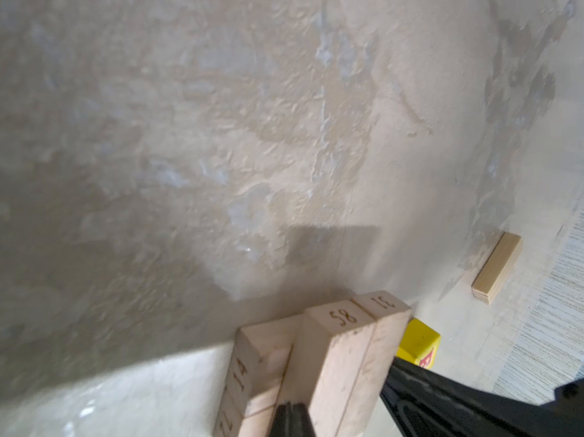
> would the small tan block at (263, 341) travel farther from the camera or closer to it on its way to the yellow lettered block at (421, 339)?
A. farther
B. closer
A
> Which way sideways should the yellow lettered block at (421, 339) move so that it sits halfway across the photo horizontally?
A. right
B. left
B
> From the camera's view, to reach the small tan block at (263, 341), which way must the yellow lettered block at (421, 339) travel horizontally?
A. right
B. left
B
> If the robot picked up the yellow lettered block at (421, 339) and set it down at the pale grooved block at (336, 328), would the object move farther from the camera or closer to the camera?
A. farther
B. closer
B
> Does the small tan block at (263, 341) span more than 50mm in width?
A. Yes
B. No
B
